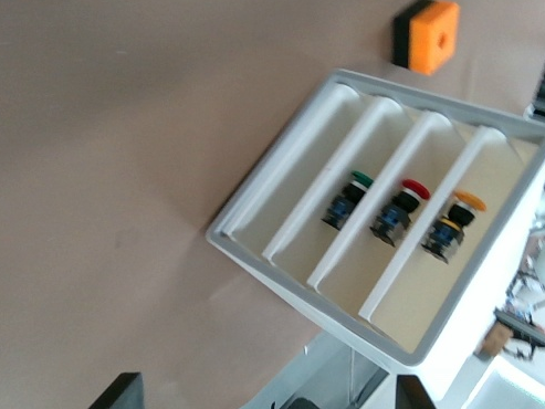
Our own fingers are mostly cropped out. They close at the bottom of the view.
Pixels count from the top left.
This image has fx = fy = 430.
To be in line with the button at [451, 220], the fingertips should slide 18 cm right.
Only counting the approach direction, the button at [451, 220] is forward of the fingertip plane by 31 cm.
